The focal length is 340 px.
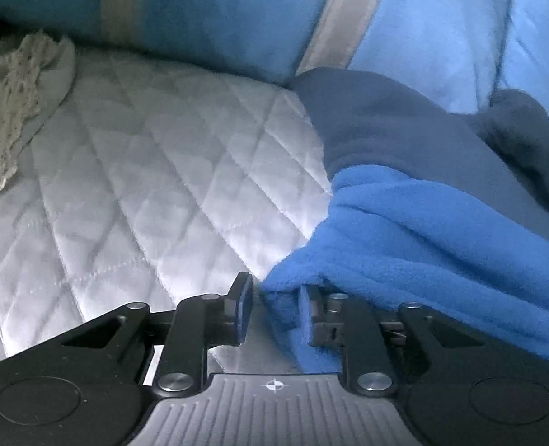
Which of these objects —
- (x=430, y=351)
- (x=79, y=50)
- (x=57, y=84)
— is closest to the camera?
(x=430, y=351)

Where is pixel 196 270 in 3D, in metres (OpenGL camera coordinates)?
(-0.042, -0.026, -0.179)

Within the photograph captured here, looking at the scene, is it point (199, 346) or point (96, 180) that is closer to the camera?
point (199, 346)

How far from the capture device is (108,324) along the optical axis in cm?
8.3

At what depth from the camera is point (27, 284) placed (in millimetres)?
134

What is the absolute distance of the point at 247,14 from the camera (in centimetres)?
25.8

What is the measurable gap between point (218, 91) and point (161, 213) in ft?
0.524

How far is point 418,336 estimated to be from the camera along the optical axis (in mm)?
76

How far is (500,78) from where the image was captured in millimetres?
317

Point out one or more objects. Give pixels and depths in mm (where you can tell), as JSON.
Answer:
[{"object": "white quilted bedspread", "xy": [140, 175], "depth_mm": 208}, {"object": "bright blue fleece garment", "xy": [434, 243]}]

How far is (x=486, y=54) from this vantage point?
0.294 m

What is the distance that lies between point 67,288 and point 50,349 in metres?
0.094

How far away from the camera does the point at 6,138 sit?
177 millimetres

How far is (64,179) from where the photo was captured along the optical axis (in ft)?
0.599

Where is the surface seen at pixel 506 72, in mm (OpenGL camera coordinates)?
(289, 183, -312)

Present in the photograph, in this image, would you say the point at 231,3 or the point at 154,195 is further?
the point at 231,3

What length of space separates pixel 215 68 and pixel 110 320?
0.930 ft

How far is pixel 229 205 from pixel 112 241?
7.9 centimetres
